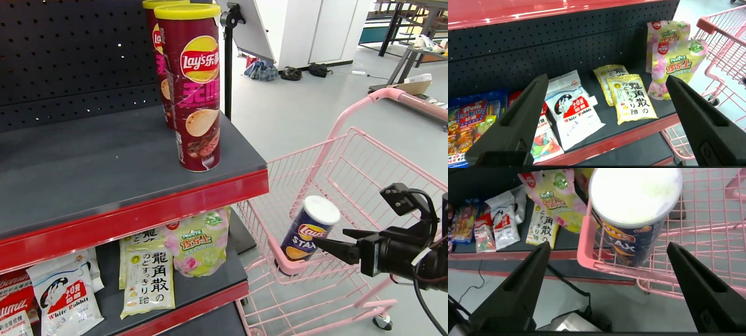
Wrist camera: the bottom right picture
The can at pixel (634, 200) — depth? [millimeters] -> Approx. 111 millimeters
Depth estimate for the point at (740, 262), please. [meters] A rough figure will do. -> Approx. 0.75 meters
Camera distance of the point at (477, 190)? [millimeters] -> Approx. 719 millimeters
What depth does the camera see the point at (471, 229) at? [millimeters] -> Approx. 710 millimeters
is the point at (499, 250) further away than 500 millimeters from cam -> Yes
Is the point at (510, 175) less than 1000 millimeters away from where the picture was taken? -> Yes
